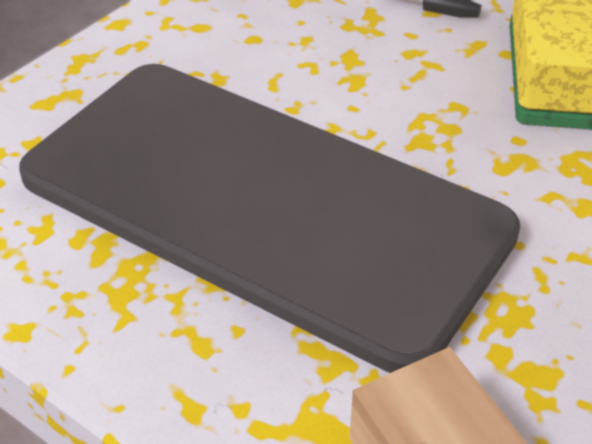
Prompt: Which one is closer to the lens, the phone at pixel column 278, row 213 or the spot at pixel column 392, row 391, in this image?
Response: The spot at pixel column 392, row 391.

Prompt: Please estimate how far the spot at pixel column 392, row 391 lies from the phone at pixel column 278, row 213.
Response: 3.0 inches.

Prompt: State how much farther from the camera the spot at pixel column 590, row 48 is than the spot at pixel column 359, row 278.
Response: 1.7 inches.

